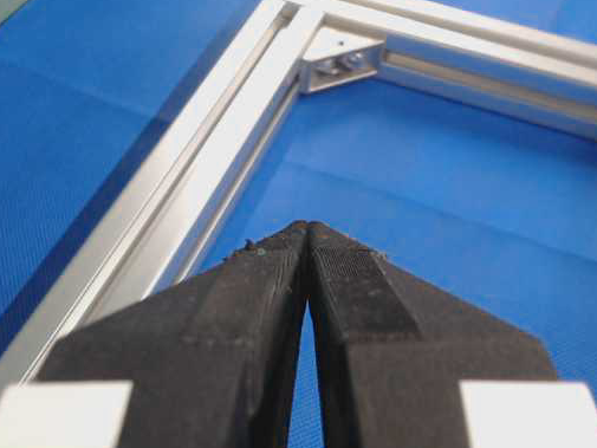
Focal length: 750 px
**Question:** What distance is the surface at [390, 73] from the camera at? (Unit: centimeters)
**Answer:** 34.6 centimeters.

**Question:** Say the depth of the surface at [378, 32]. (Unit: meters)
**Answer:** 0.334 meters.

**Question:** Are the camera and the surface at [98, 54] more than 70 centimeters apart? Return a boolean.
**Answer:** False

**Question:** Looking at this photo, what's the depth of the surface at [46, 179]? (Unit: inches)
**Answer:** 11.9 inches.

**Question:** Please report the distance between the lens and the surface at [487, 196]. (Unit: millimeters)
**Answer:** 308 millimeters.

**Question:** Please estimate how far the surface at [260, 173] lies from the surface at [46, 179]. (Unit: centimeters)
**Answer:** 8.6 centimeters.

